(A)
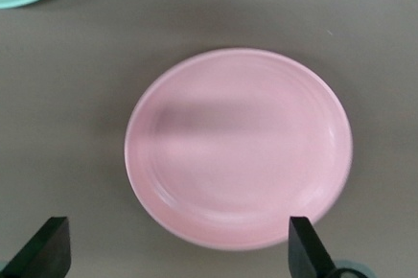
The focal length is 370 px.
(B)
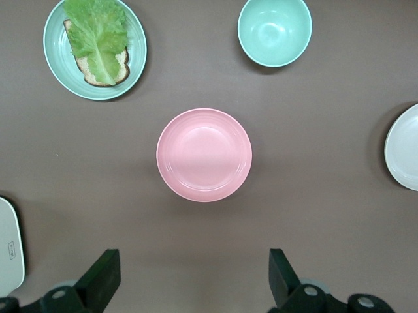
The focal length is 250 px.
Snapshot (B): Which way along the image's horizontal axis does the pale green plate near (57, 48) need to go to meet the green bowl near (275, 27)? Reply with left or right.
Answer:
right
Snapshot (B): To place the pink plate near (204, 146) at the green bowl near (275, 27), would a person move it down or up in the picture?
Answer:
up
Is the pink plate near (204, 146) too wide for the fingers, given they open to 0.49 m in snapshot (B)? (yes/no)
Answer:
no
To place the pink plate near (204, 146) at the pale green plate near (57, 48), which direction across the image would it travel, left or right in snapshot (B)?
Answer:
left
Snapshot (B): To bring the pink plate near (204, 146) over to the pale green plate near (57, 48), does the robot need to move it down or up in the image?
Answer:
up
